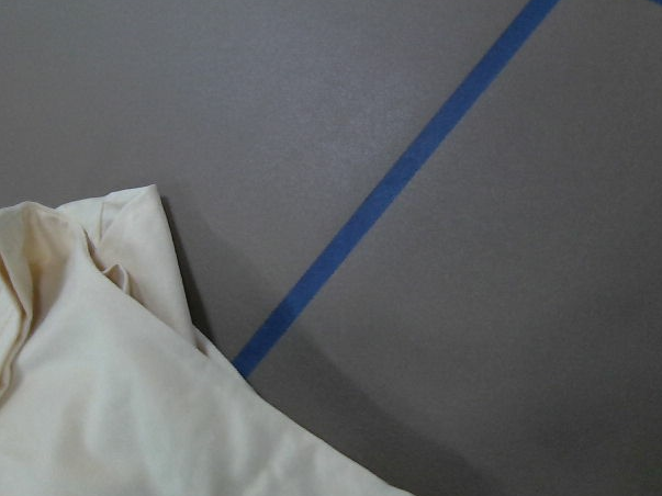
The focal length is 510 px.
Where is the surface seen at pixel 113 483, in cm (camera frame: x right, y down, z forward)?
(-8.6, 9.3, 20.1)

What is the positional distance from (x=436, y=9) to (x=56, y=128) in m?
0.22

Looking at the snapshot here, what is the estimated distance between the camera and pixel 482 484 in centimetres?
16.9

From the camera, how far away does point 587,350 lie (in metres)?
0.17

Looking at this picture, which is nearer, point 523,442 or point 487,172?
point 523,442

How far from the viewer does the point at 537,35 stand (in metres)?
0.20

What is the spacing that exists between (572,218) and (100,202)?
0.21m

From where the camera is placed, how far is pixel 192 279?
23.2 centimetres

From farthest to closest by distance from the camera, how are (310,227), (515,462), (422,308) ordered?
1. (310,227)
2. (422,308)
3. (515,462)

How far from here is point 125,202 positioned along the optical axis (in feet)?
0.81

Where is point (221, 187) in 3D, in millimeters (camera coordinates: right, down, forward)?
(-52, -29, 241)

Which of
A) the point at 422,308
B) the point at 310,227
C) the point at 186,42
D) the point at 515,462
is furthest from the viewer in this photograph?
the point at 186,42

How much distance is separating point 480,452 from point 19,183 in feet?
0.93

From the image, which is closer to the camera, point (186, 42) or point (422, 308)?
point (422, 308)

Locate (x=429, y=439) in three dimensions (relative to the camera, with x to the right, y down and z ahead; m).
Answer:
(0.035, 0.067, 0.179)

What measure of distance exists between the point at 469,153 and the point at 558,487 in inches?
4.81

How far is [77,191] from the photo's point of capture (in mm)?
275

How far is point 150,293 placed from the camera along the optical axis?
224 mm

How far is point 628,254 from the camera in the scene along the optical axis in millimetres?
171

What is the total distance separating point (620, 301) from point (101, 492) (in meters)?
0.21

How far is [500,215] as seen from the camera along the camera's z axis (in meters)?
0.19

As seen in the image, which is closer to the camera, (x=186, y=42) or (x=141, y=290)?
(x=141, y=290)

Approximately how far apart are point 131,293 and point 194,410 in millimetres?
64
